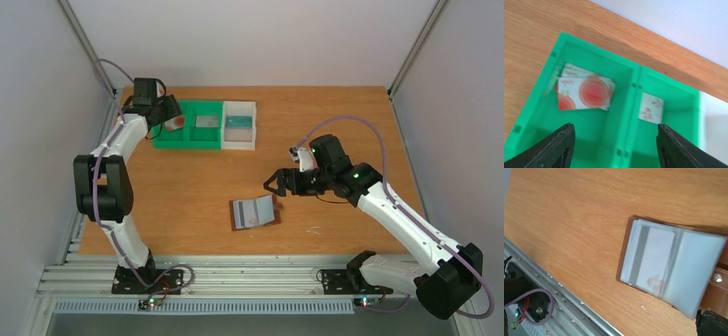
Depth estimate for the wallet located at (677, 268), please. I need it in cm. Answer: approx. 26.4 centimetres
How far off is the point at (600, 204) from whoever took this picture in cm? Answer: approx. 36.0 centimetres
For the point at (651, 230) and the point at (703, 258), how much farther from the camera is the first in cm? Answer: approx. 5.4 centimetres
need distance the wallet located at (677, 268) to the point at (651, 230)
I need it in cm. Answer: approx. 6.1 centimetres
Work out how far the point at (515, 213) is from the camera's viewpoint. I need it in cm. Answer: approx. 55.2 centimetres
How far does the camera sit from the point at (596, 282) in cm? Answer: approx. 36.2 centimetres
Which of these two is further from the camera: the point at (698, 223), the point at (510, 200)? Answer: the point at (510, 200)
How far from the point at (596, 282) is the point at (510, 200) in cm? Answer: approx. 40.2 centimetres
